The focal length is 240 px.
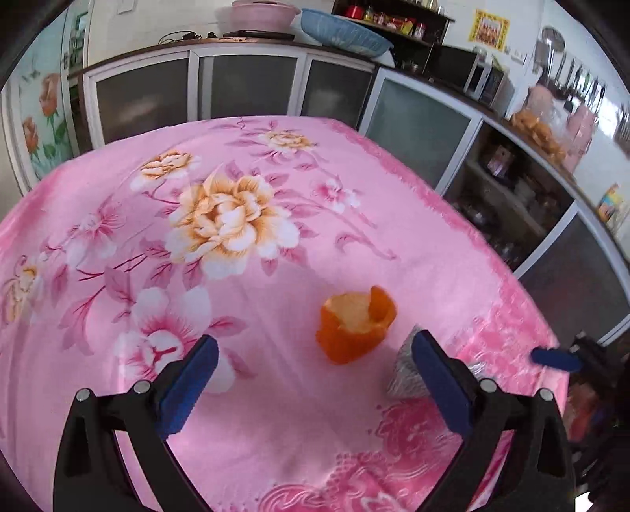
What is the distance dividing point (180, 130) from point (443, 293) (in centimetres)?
46.2

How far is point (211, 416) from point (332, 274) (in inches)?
5.78

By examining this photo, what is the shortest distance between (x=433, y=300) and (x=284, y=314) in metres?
0.145

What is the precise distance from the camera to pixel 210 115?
2.554 feet

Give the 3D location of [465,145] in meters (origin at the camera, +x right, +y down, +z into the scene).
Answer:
(0.651, -0.529, 0.799)

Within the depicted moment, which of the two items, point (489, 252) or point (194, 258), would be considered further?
point (489, 252)

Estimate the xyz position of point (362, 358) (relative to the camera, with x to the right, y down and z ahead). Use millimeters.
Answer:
(34, 65, 164)

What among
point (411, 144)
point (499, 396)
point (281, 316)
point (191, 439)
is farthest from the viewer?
point (411, 144)

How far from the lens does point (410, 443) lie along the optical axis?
0.126 metres

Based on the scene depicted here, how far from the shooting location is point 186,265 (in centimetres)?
17.8

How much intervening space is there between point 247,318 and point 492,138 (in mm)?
1353

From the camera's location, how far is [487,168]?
3.069ft

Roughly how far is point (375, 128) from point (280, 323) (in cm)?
134.0

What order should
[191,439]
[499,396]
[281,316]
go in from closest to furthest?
[499,396], [191,439], [281,316]

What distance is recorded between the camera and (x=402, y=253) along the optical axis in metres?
0.249

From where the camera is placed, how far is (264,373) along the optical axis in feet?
0.466

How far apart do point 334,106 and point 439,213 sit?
1.104 metres

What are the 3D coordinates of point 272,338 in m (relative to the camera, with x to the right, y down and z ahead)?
(-0.029, 0.048, 0.159)

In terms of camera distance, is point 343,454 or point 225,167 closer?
point 343,454

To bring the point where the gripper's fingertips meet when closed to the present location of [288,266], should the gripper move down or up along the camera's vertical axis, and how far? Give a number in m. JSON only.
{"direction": "up", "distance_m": 0.036}

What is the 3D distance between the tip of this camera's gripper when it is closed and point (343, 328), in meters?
0.023

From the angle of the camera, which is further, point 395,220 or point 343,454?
point 395,220

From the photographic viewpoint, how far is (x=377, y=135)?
1.180 meters

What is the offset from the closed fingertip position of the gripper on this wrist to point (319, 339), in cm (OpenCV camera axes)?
(0.4, 1.3, 3.0)

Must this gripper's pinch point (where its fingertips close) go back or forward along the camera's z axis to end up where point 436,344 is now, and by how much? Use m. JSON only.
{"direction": "back", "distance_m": 0.037}

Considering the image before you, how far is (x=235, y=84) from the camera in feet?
2.385

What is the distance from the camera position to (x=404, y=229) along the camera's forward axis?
277 mm
